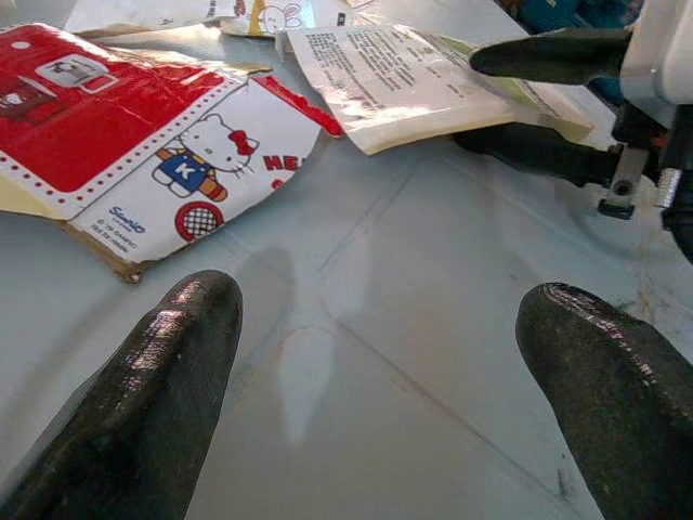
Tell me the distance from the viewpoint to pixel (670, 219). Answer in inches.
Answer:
Roughly 7.0 inches.
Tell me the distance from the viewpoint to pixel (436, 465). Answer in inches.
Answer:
Roughly 4.6 inches.
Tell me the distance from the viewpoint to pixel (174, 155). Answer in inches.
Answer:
Roughly 5.7 inches.
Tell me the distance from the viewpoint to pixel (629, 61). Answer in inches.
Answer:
Roughly 6.7 inches.
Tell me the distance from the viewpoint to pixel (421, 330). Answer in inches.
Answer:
Roughly 5.7 inches.
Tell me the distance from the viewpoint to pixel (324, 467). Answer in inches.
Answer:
Roughly 4.3 inches.
